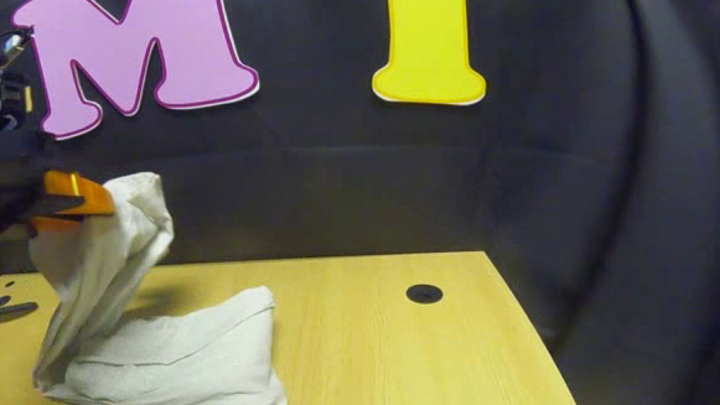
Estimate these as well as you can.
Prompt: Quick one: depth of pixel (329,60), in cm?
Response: Around 52.2cm.

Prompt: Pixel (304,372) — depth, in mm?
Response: Close to 413mm.

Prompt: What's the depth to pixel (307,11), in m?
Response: The depth is 0.482m.

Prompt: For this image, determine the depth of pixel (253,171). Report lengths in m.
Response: 0.599m or so.

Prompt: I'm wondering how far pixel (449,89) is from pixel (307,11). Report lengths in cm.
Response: The distance is about 22.7cm.

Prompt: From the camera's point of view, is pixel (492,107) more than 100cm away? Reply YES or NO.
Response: NO

